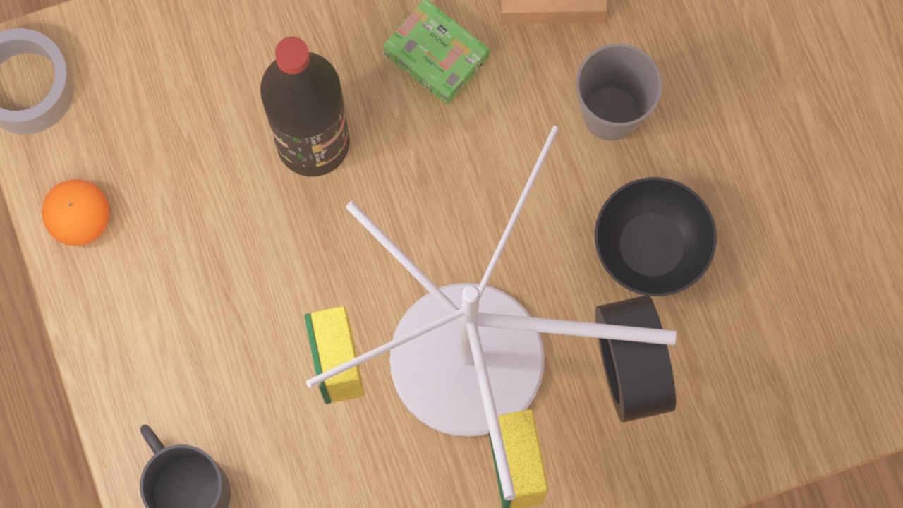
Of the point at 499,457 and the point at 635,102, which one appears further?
the point at 635,102

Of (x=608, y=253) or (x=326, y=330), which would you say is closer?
(x=326, y=330)

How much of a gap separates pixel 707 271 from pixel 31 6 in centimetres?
123.4

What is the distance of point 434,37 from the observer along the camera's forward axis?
7.065 feet

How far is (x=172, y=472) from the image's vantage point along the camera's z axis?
6.841 feet

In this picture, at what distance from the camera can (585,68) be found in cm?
208.4

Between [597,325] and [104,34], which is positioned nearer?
[597,325]

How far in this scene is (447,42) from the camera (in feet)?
7.061

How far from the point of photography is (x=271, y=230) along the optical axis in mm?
2141

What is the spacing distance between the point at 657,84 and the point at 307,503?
1.774 feet

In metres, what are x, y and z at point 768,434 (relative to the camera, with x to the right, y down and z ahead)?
(0.317, 0.181, 2.098)

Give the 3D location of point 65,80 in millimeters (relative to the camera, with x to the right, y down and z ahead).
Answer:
(-390, -176, 2124)

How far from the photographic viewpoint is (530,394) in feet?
6.865

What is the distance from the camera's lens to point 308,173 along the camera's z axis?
2142mm

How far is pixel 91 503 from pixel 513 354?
919 millimetres

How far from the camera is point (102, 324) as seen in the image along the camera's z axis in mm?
2120

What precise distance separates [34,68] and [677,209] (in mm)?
679
